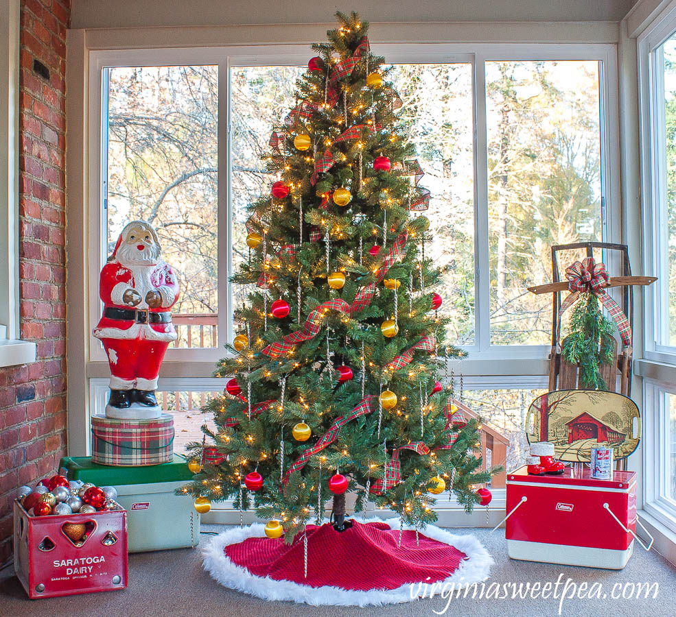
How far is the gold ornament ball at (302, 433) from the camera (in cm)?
207.2
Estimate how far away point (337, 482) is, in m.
2.05
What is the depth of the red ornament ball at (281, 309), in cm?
217.2
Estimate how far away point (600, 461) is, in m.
2.49
